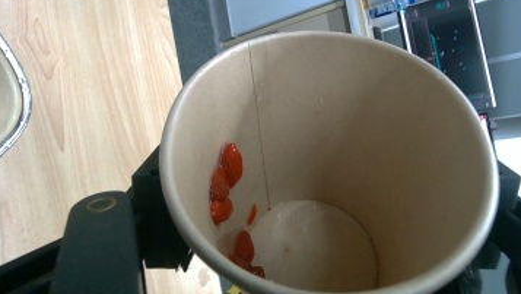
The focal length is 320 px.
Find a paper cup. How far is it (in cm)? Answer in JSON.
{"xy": [350, 125], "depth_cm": 11.9}
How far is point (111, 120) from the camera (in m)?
0.364
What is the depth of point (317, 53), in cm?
10.2
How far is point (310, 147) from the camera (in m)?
0.131
